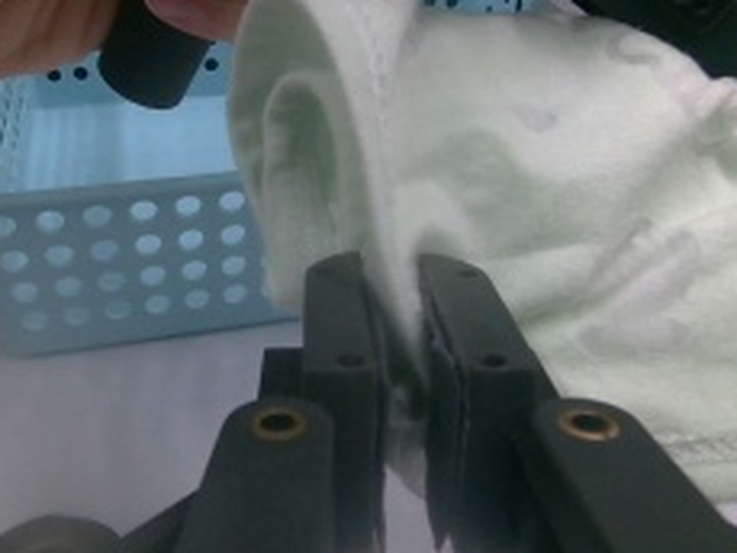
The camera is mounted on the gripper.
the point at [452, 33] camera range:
12.5cm
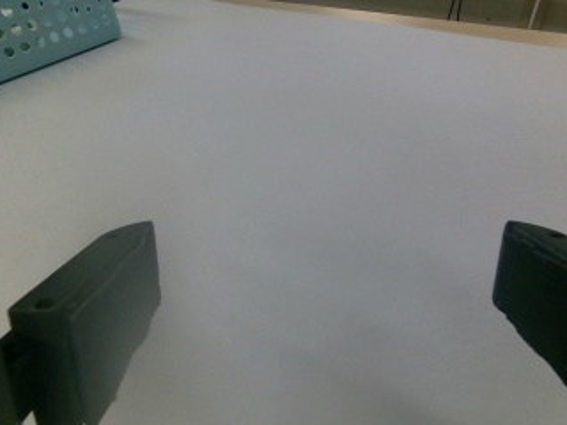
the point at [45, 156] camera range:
26.4cm
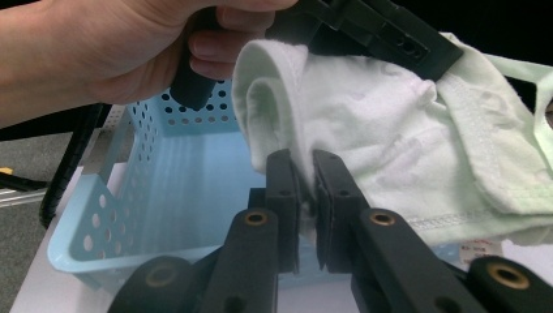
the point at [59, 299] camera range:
20.3cm
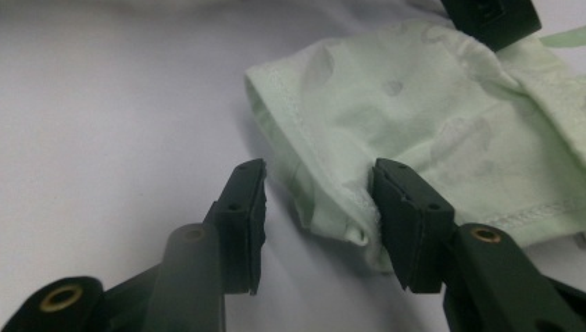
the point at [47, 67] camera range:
16.4cm
